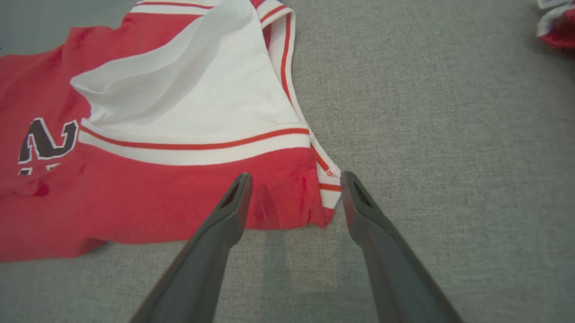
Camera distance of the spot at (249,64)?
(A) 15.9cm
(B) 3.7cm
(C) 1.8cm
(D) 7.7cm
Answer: A
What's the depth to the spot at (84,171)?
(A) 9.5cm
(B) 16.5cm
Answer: B
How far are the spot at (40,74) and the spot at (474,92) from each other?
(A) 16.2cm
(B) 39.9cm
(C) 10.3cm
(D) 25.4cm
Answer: B
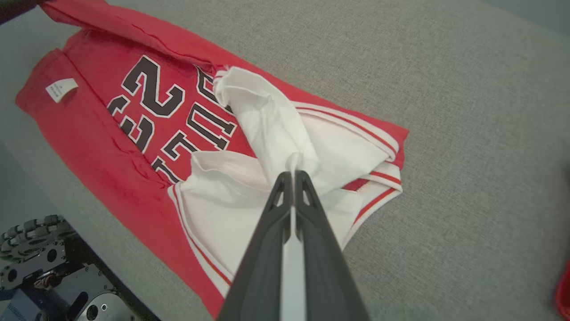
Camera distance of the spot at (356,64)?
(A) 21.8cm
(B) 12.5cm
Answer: A
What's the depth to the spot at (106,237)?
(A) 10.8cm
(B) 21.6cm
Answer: B
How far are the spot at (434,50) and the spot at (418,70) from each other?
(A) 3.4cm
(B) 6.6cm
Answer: A
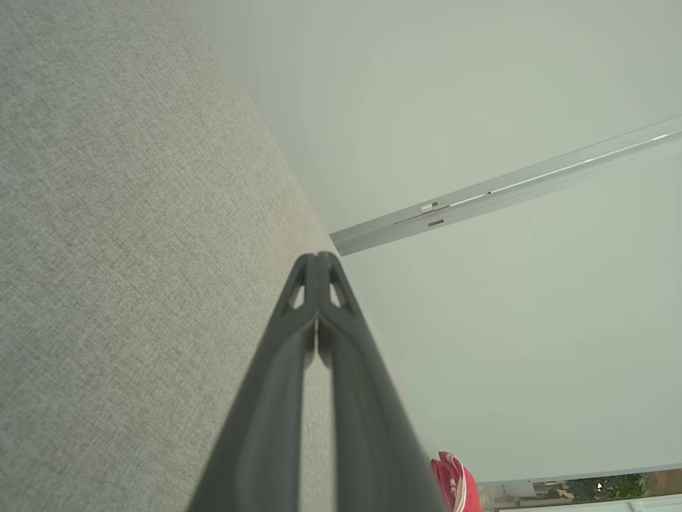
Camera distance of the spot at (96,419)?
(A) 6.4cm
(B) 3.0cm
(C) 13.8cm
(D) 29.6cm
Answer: C
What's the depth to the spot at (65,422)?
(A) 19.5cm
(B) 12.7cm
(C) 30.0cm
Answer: B
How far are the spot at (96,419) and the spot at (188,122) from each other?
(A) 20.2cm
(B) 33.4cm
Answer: A
